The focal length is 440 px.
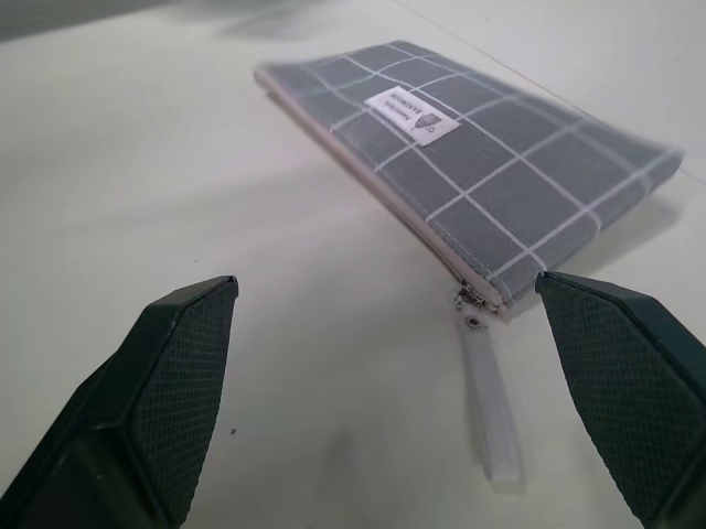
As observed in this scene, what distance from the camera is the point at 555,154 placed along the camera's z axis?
205 millimetres

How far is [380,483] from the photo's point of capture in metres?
0.135

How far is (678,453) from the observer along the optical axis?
0.197 feet

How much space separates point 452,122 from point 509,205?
6.5cm

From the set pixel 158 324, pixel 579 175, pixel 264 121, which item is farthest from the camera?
pixel 264 121

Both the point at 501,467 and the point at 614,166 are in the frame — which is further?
the point at 614,166

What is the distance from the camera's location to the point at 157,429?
6.2 cm

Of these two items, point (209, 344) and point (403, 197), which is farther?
point (403, 197)

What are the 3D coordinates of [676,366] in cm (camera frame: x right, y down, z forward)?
(4.7, 1.5, 6.1)

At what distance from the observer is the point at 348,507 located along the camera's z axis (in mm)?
130

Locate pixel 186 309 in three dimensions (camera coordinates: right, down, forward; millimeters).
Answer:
(-28, 8, 75)

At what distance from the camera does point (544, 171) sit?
0.197m

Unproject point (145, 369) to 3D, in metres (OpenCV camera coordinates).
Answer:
(-0.029, 0.015, 0.062)

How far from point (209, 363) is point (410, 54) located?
273 mm

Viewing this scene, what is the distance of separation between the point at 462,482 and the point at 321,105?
0.665ft

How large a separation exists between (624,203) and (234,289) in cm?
17.2

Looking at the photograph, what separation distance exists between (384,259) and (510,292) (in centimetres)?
6.2

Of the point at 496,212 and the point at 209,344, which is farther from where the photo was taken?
the point at 496,212

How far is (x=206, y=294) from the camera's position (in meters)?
0.085

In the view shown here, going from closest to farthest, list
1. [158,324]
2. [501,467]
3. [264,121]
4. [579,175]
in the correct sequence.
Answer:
[158,324], [501,467], [579,175], [264,121]

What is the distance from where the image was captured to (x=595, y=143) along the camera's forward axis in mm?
209

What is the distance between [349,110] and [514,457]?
0.189m

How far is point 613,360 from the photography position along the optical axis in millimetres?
75
